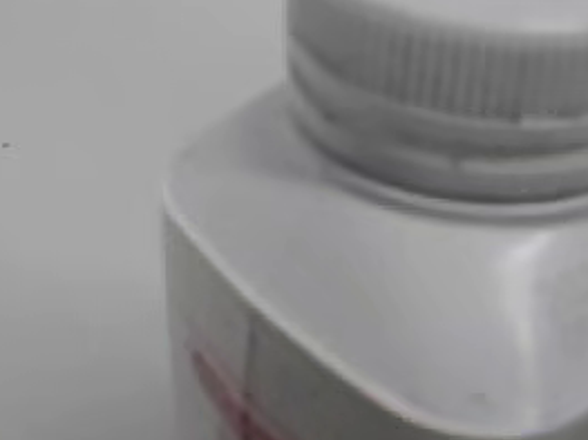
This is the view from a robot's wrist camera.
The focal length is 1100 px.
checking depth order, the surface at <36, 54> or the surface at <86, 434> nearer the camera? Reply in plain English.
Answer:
It looks like the surface at <86, 434> is nearer.
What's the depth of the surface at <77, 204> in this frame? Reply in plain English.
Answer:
I'd say 24.7 centimeters.
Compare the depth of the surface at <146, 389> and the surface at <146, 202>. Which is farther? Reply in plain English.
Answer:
Probably the surface at <146, 202>.
